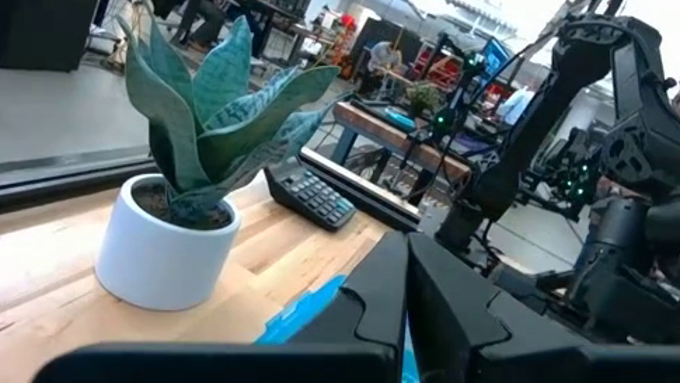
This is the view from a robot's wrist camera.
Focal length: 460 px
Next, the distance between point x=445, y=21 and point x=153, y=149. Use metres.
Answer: 4.90 metres
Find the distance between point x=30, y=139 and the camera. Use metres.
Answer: 2.39 metres
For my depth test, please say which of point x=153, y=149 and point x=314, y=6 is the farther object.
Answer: point x=314, y=6
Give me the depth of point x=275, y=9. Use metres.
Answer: 4.42 metres
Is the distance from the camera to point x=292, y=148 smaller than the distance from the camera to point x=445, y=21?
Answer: yes
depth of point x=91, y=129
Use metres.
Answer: 2.78 metres
